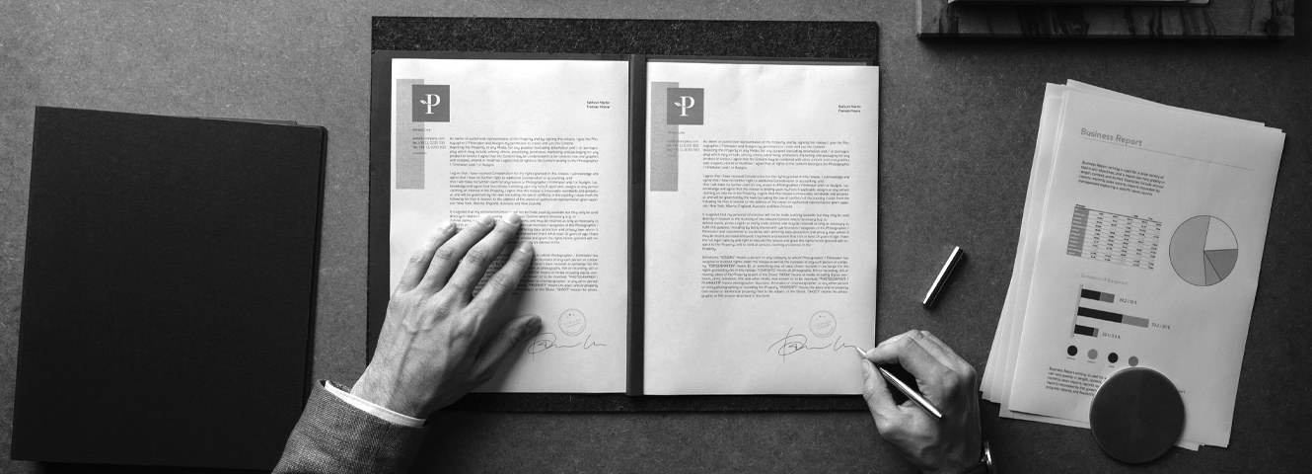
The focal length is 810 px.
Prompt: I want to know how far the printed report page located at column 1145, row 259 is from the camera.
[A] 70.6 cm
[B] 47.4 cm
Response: A

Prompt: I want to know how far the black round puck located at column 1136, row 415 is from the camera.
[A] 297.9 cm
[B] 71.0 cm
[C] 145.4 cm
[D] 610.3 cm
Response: B

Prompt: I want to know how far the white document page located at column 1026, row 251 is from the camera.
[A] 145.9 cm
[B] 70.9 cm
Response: B

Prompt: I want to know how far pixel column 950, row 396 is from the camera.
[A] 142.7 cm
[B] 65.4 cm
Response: B

